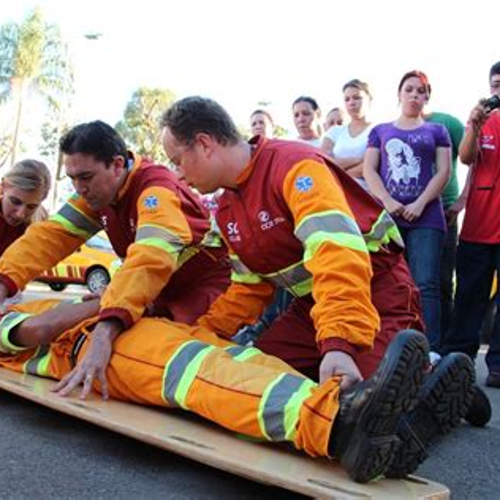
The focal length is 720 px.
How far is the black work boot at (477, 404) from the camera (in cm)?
281.6
